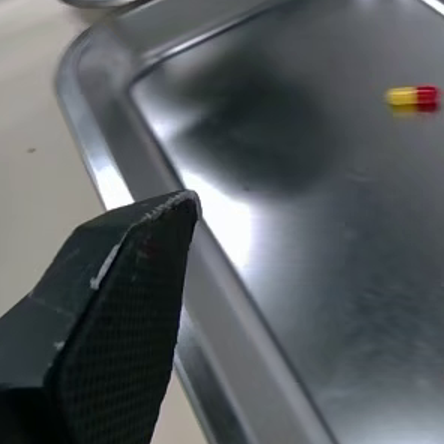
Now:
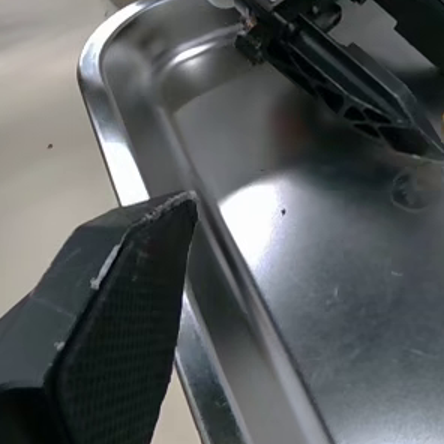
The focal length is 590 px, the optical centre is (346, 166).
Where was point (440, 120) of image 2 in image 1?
[383, 100]
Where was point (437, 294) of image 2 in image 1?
[385, 247]
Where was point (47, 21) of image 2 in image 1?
[23, 42]
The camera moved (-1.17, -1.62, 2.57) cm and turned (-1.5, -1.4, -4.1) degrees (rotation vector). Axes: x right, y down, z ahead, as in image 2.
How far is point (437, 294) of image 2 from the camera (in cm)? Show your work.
Same point in image 1: (385, 247)
Lens distortion: small
Corrected for the turn = (385, 247) rotated by (1.5, 1.4, 4.1) degrees = (394, 235)
Disparity in y = 235 - 294 = -59 px
Pixels from centre = 235 - 166 = 69 px
Depth = (focal length × move down - pixels from centre × move ahead) / disparity = (590 × (-1.62) - 69 × 2.57) / (-59) = (-955.8 - 177.33) / (-59) = -1133.13 / (-59) = 19.2 cm
